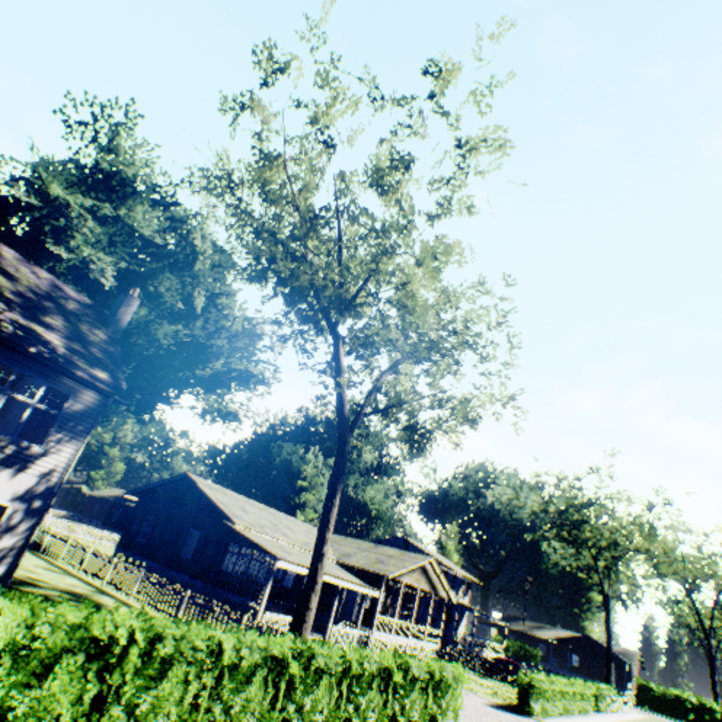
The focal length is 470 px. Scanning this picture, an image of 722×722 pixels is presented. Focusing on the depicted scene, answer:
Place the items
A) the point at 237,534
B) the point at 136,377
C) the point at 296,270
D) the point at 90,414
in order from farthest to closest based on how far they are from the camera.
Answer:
the point at 136,377
the point at 237,534
the point at 296,270
the point at 90,414

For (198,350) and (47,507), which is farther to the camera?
(198,350)

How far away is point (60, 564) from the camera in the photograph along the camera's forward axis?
24.4m

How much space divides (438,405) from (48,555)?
23618 mm

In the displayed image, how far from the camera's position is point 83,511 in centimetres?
7422

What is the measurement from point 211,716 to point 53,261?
123 ft

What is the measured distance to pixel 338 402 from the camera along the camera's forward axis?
19480 millimetres

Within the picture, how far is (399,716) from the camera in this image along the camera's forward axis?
1338 cm

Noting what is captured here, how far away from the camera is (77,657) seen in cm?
666

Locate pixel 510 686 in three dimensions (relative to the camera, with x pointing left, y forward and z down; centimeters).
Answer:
(-1107, 3511, 2421)

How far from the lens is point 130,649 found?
289 inches

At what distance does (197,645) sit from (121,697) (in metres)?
1.35

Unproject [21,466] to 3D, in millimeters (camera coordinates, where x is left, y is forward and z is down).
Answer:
(10873, 14661, 3365)

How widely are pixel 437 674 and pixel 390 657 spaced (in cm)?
285

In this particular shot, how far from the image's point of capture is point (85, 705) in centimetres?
678

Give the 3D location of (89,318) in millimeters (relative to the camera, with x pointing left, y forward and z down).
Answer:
(11783, 19911, -1870)

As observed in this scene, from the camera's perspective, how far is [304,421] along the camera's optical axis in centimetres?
7575

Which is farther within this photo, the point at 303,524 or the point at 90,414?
the point at 303,524

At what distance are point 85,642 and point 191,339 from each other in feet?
163

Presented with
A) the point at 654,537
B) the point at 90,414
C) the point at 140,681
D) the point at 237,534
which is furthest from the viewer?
the point at 654,537

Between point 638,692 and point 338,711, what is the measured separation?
6917cm

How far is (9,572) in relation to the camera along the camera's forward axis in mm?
14313

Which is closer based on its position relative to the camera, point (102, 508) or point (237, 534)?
point (237, 534)
